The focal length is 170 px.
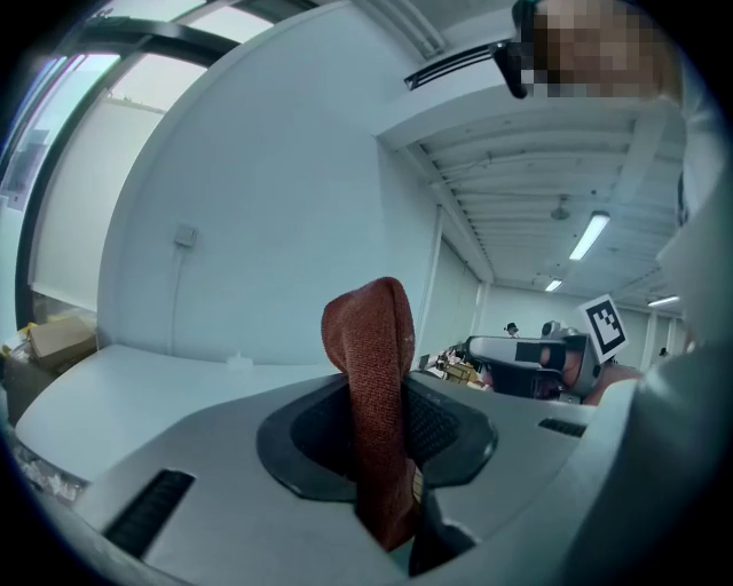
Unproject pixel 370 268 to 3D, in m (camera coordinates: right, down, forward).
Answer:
(0.003, -0.146, 1.186)

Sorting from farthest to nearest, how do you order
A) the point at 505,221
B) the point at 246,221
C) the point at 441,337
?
1. the point at 441,337
2. the point at 505,221
3. the point at 246,221

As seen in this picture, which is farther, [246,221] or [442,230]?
[442,230]

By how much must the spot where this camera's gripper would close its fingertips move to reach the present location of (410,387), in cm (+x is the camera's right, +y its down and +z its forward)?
(1.1, -0.6, -3.5)

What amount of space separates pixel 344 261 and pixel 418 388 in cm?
99.8

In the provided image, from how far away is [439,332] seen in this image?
8.312ft

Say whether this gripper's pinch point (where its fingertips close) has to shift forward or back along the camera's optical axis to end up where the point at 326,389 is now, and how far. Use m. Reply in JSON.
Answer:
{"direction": "back", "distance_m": 0.038}

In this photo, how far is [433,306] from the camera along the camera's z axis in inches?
89.24

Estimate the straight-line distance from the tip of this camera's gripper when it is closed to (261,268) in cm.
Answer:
80.8

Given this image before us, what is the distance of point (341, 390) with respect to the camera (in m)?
0.077

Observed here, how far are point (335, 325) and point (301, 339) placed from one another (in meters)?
0.914

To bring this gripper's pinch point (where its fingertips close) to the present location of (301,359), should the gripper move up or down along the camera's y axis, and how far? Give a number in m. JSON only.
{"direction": "down", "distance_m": 0.348}

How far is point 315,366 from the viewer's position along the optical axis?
0.802 metres

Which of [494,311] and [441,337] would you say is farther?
[494,311]

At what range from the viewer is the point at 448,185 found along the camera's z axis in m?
1.648

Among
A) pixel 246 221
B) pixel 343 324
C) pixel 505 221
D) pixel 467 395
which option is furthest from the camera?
pixel 505 221

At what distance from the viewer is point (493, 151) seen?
3.382 ft

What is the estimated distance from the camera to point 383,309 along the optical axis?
3.64 inches

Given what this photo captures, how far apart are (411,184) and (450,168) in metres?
0.475

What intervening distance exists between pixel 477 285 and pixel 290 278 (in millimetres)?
4266

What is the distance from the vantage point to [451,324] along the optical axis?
2852 mm

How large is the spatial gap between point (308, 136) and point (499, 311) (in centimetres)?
479.6

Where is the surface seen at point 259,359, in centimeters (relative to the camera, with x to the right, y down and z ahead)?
(-54.9, 35.1, 73.5)

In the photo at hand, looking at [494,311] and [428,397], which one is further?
[494,311]

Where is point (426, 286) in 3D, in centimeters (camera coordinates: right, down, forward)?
(58.4, -2.8, 173.5)

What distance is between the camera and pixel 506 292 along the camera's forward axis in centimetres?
369.3

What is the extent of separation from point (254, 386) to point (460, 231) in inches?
103.60
